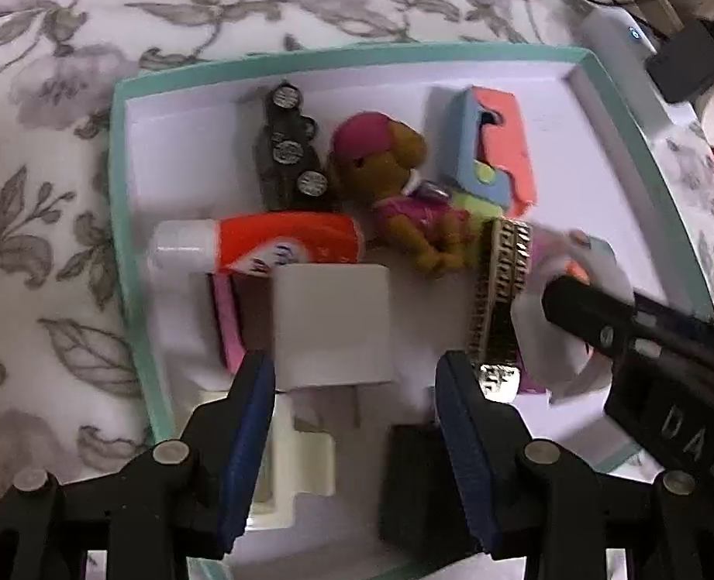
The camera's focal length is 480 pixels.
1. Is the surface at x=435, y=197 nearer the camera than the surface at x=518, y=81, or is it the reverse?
The surface at x=435, y=197
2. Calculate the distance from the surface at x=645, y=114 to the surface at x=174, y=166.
About 32.4 centimeters
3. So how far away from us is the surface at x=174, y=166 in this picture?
About 20.4 centimeters
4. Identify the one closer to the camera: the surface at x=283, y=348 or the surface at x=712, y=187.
The surface at x=283, y=348
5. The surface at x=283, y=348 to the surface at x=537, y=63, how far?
About 24.1 centimeters
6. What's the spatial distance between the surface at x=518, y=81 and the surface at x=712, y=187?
About 20.5 centimeters
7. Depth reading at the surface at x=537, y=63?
About 26.5 centimeters
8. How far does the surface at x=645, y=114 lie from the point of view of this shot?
About 29.3 centimeters
